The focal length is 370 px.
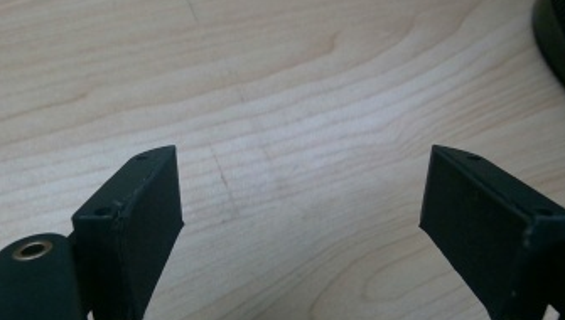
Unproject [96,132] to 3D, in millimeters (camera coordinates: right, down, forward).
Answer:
(-82, -12, 160)

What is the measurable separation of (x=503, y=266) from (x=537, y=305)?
0.39 inches

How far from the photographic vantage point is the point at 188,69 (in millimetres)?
183

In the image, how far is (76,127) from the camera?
0.526ft

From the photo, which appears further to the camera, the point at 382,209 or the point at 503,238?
the point at 382,209

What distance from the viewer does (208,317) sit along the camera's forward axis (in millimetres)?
126

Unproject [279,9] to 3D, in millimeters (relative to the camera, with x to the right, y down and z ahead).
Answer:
(-2, -87, 212)

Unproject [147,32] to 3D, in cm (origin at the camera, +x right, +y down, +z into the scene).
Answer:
(-7.2, -6.8, 19.3)

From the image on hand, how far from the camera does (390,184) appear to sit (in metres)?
0.159

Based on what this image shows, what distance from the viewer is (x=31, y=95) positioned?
0.549 feet

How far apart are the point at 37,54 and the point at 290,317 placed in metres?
0.174

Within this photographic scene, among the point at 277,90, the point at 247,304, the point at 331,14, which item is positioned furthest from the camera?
the point at 331,14

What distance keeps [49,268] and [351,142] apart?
0.132 meters

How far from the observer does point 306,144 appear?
16.6 cm

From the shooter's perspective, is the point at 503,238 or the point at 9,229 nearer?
the point at 503,238

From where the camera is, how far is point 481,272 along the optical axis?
0.267 ft

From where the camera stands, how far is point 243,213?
0.147 metres

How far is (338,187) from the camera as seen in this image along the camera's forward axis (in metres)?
0.156

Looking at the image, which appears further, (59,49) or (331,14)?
(331,14)

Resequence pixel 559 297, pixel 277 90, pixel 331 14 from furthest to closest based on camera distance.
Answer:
pixel 331 14 → pixel 277 90 → pixel 559 297

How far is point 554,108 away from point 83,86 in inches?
9.23

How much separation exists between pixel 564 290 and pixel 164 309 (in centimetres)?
11.4

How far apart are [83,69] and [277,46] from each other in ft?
0.322
